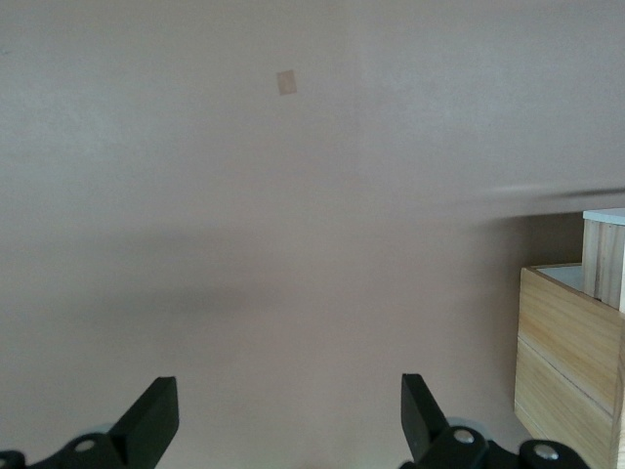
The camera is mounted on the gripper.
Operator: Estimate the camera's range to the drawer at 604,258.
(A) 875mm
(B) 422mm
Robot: B
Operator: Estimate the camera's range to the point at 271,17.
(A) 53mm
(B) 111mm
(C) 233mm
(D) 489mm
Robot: D
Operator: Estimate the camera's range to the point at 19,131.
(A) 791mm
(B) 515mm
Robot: B
